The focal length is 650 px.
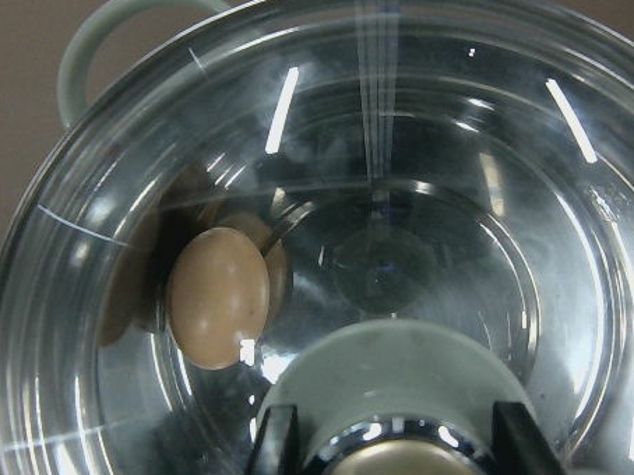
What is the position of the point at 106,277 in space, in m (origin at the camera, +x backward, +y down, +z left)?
(-0.214, 0.013, 0.068)

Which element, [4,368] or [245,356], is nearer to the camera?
[4,368]

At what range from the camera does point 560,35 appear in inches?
7.21

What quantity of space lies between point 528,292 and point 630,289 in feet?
0.153

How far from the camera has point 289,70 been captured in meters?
0.208

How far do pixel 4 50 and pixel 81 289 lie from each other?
0.182 metres

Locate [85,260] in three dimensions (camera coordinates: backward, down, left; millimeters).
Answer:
(-207, 7, 72)

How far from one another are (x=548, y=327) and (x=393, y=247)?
0.079 m

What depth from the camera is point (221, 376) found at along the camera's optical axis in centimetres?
28.8

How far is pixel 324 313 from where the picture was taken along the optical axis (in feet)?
0.968

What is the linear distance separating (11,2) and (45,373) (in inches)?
8.19

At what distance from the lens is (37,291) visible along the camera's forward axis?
0.201m

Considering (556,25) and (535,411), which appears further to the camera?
(535,411)

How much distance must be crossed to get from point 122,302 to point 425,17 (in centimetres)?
14.0

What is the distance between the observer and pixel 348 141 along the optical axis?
259 millimetres

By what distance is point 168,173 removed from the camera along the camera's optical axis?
8.41 inches

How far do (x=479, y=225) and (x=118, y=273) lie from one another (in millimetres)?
154

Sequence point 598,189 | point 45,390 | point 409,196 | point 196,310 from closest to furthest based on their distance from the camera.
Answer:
1. point 45,390
2. point 598,189
3. point 196,310
4. point 409,196

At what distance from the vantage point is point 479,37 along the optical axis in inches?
7.51

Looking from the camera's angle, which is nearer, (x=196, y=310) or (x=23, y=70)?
(x=196, y=310)

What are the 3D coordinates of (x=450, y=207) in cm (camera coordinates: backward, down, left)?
(-28.2, -1.3, -5.9)

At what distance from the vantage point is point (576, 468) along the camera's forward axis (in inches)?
11.19

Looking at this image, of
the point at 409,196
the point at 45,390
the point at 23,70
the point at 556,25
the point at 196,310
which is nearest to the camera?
the point at 556,25
